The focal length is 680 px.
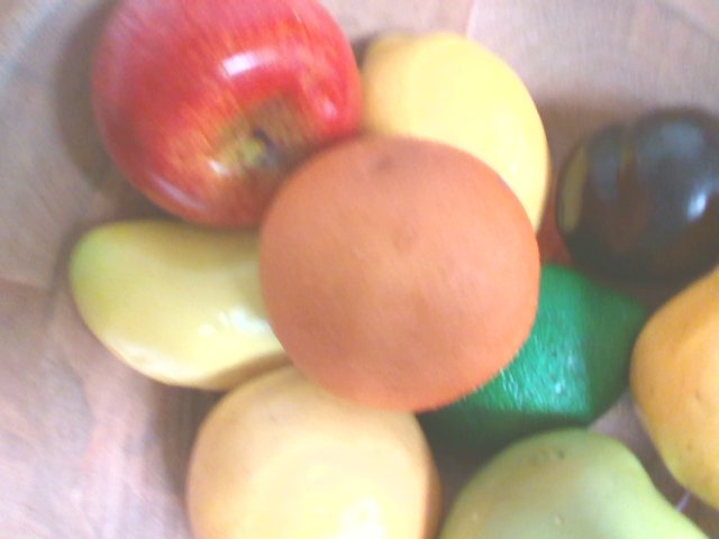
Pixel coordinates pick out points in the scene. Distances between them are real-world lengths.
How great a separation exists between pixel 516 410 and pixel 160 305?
111 mm

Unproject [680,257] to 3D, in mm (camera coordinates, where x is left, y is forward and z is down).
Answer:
(-94, 202, -2)

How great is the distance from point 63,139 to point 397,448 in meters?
0.140

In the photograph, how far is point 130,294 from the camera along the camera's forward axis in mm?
203

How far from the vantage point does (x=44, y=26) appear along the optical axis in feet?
0.697

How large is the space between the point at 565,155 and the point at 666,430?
0.102m

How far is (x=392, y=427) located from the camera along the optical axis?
19.4cm

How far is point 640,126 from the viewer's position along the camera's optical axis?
0.206 meters

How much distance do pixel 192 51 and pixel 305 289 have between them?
0.232 ft

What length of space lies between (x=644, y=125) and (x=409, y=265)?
9.9 centimetres

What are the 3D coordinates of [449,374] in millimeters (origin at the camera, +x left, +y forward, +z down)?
(-21, 162, 27)

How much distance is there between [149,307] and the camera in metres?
0.203

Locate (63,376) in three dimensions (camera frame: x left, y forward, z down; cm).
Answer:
(9.7, 22.5, 3.7)

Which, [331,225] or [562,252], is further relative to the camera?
[562,252]

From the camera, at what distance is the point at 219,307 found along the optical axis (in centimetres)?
20.2

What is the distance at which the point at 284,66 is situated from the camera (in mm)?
184

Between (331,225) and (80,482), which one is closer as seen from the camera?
(331,225)

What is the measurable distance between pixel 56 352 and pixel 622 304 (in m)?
0.183

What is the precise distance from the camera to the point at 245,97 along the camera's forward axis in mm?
182

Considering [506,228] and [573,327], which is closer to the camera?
[506,228]

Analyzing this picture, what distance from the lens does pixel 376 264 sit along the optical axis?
6.07 inches
